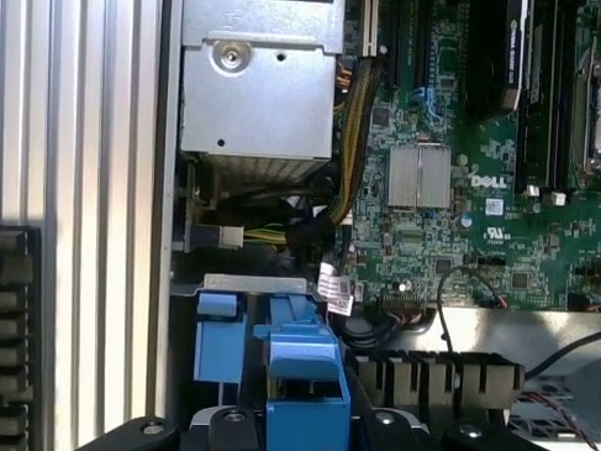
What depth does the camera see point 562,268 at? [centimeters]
Somewhere near 37.5cm.
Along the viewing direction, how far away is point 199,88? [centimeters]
Roughly 19.7cm.
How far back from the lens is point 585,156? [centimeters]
37.1cm, roughly.
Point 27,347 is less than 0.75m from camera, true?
Yes
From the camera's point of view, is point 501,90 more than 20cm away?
Yes
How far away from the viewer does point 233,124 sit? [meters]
Depth: 0.200m.
